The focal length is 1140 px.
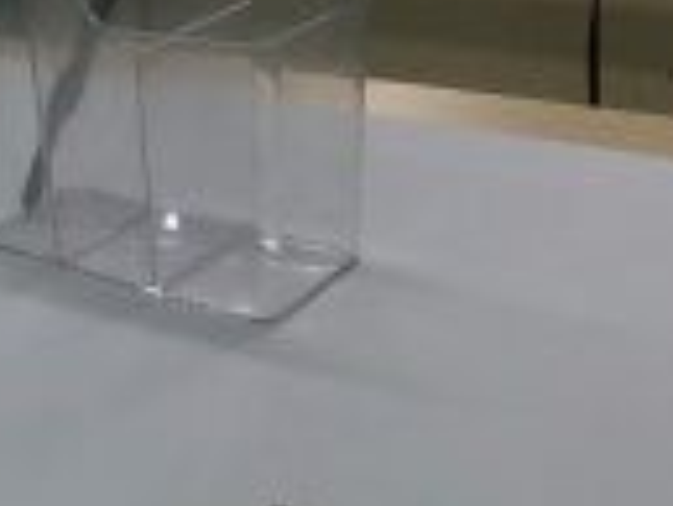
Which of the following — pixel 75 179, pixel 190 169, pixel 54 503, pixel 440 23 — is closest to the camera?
pixel 54 503

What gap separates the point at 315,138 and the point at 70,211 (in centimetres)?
8.4

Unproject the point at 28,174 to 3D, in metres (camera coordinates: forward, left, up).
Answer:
(0.366, 0.101, 0.026)

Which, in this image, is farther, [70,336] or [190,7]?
[190,7]

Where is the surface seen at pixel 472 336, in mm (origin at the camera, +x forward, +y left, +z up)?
(341, -38, -25)

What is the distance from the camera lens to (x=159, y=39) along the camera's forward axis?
318mm

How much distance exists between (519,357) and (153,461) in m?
0.110

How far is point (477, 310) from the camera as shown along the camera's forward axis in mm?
356

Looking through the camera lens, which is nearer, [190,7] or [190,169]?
[190,169]

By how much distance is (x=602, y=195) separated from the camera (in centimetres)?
43.2

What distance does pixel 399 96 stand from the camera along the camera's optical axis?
1.975ft

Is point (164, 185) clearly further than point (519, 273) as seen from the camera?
No

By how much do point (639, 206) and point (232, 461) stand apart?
0.658ft

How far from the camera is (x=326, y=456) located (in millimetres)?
286

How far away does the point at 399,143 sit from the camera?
480 millimetres

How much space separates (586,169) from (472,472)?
197mm

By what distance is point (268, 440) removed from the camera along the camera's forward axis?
0.292 meters

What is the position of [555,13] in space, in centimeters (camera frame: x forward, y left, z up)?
(158.8, -26.8, 30.2)

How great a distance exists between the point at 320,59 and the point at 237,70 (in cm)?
3.0

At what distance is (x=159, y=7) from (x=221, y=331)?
0.371ft

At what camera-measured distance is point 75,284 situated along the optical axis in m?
0.369

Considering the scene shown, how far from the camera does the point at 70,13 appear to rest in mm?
330

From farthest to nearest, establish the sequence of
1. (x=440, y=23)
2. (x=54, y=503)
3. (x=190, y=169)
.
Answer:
(x=440, y=23)
(x=190, y=169)
(x=54, y=503)
